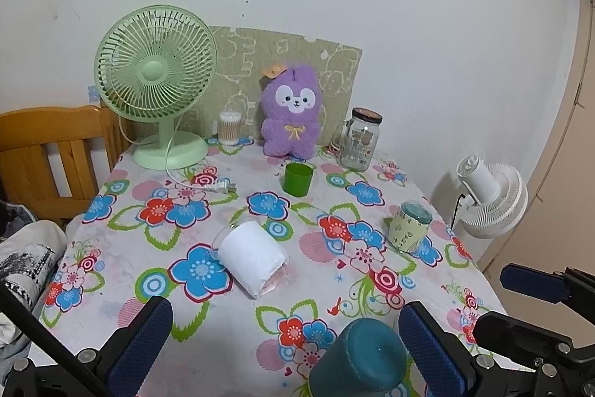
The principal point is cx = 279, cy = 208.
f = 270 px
Q: The camera defines the axes x right, y up, z backward. What's the position of the green fan relative to it in centimeters?
A: [-20.1, 25.6, -34.1]
Q: Determine the 3D coordinates of the purple plush in the camera frame, defined as x right, y up, z backward, and express them in centimeters.
A: [1.9, 27.1, -56.5]
